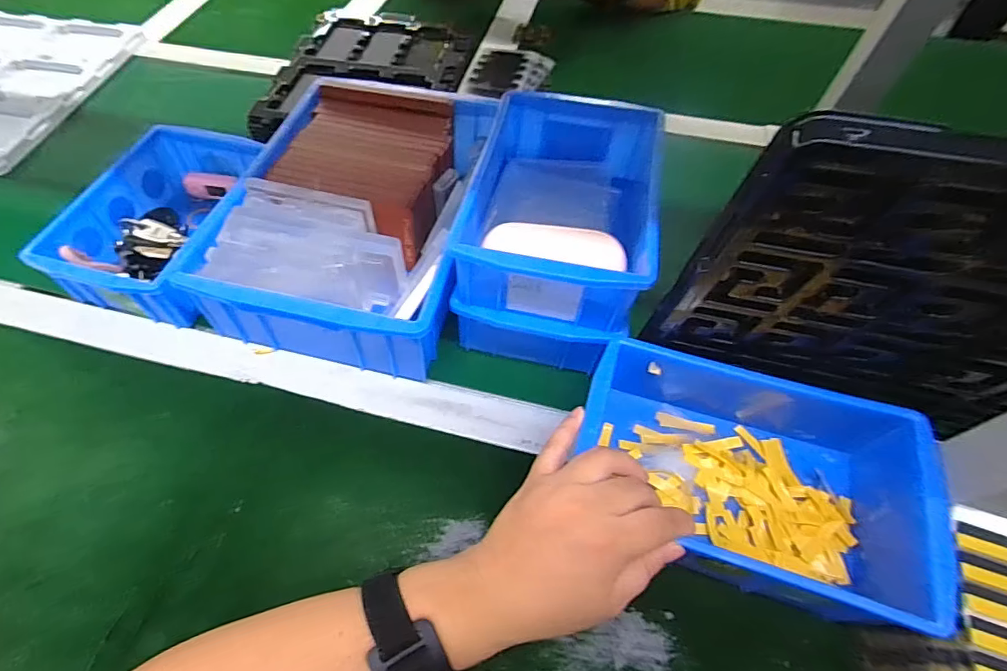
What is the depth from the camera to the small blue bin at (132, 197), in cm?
46.3
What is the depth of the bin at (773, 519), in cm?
31.2
